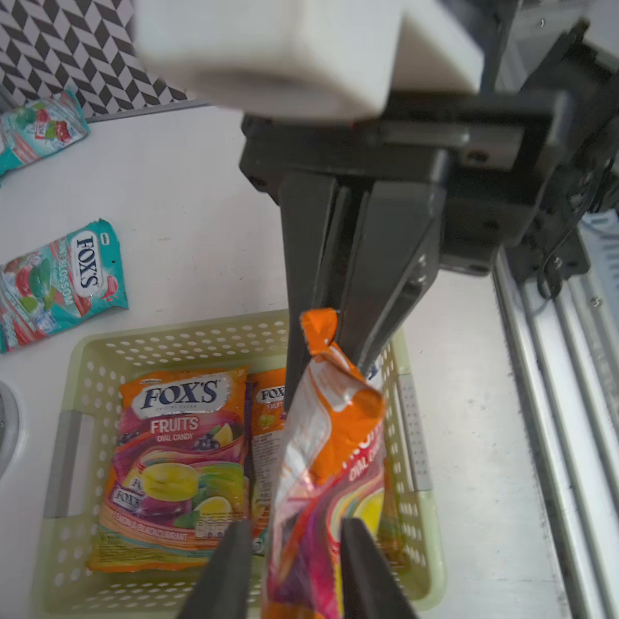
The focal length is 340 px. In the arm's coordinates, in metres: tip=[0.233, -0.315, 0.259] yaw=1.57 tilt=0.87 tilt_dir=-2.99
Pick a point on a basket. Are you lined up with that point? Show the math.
Basket: at (177, 460)
Spot straight below the gripper: (277, 526)
Offset right in the picture ≈ -0.126 m
Offset up in the picture ≈ 0.028 m
Picture right, in the arm's axes = (cos(yaw), sin(yaw)) = (cos(1.57), sin(1.57)) = (0.001, 1.000)
Picture up, in the arm's axes = (-sin(yaw), cos(yaw)) = (-1.000, 0.001)
Move = offset right × picture right + offset up × picture up = -0.126 × (0.001, 1.000) + 0.028 × (-1.000, 0.001) = (-0.028, -0.126) m
New position = tip + move = (0.233, -0.315) + (-0.028, -0.126) = (0.205, -0.441) m
Length of the move = √((-0.028)² + (-0.126)²) = 0.129 m
Lined up (within 0.02 m)? 0.129 ≥ 0.02, so no
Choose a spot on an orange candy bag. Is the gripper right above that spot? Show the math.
Orange candy bag: at (322, 445)
Spot straight below the gripper: (277, 526)
Offset right in the picture ≈ 0.014 m
Offset up in the picture ≈ 0.020 m
Picture right, in the arm's axes = (cos(yaw), sin(yaw)) = (cos(1.57), sin(1.57)) = (0.001, 1.000)
Picture up, in the arm's axes = (-sin(yaw), cos(yaw)) = (-1.000, 0.001)
Move = offset right × picture right + offset up × picture up = 0.014 × (0.001, 1.000) + 0.020 × (-1.000, 0.001) = (-0.020, 0.014) m
New position = tip + move = (0.233, -0.315) + (-0.020, 0.014) = (0.213, -0.301) m
Length of the move = √((-0.020)² + 0.014²) = 0.024 m
Lined up (within 0.02 m)? 0.024 ≥ 0.02, so no
